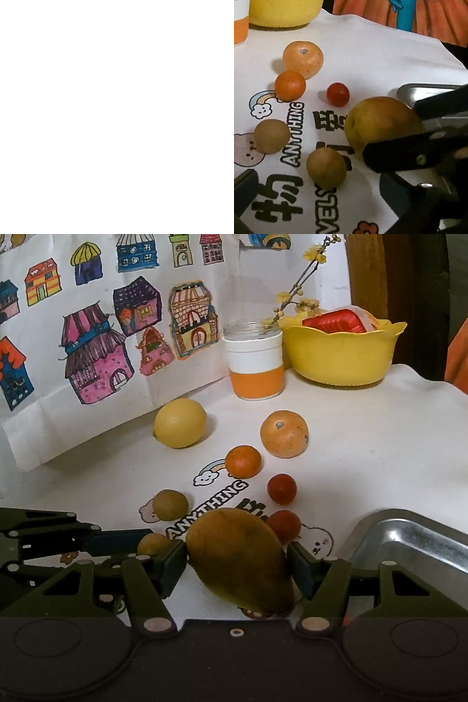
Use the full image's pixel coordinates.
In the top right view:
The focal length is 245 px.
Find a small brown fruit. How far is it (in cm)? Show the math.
Pixel: (326, 167)
Endpoints: (308, 156), (345, 179)
Apparent size = √((345 − 308)² + (179 − 156)²) = 44 px
Physical size ≈ 3.0 cm
Depth = focal length × physical size ÷ apparent size = 245 × 3.0 ÷ 44 = 16.7 cm
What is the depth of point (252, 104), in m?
0.238
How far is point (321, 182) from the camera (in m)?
0.161
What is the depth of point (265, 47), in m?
0.361
